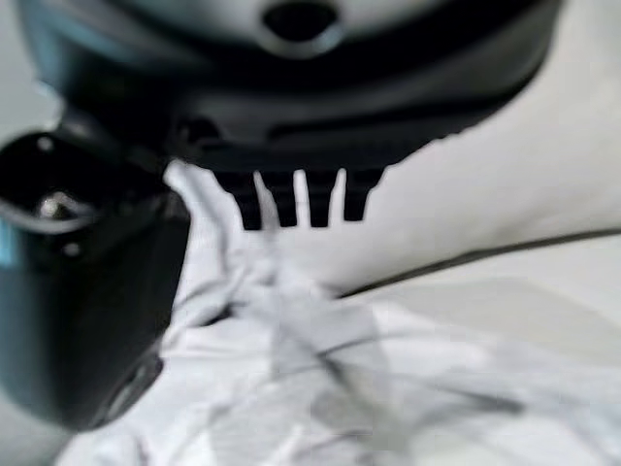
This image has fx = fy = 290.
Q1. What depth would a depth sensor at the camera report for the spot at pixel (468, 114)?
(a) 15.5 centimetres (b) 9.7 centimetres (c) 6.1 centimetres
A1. c

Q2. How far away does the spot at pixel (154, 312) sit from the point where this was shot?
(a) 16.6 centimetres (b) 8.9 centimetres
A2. b

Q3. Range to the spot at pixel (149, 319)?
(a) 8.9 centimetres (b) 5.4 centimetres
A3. a

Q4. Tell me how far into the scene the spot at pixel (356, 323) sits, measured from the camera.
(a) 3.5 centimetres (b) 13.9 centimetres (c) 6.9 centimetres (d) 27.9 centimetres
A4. d

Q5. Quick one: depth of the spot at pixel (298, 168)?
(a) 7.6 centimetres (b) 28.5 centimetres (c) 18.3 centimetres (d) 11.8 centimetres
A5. a

